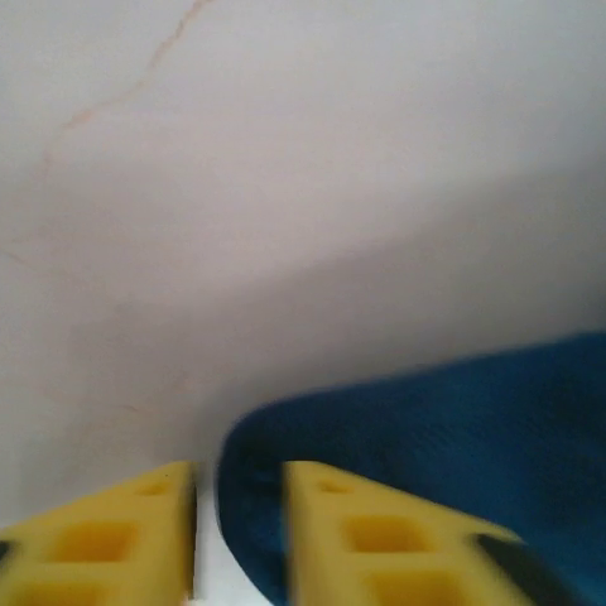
> quick check: the t-shirt located at (x=461, y=415) left or right of the tool tip
Right.
> Robot self-check: advance 2 centimetres in gripper direction; still short of the t-shirt located at (x=461, y=415)? (Y/N)
Y.
